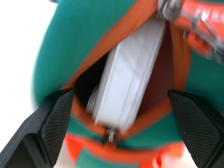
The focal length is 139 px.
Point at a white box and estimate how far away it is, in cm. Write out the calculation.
Location: (130, 74)
Endpoints: (106, 125), (141, 25)
Size in pixels = √((141 - 106)² + (125 - 25)²) = 106 px
Physical size ≈ 6.9 cm
Depth = focal length × physical size / size in pixels = 139 × 6.9 / 106 = 9.0 cm
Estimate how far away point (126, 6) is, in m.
0.063
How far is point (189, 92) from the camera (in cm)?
8.3
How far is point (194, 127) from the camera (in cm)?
7.2
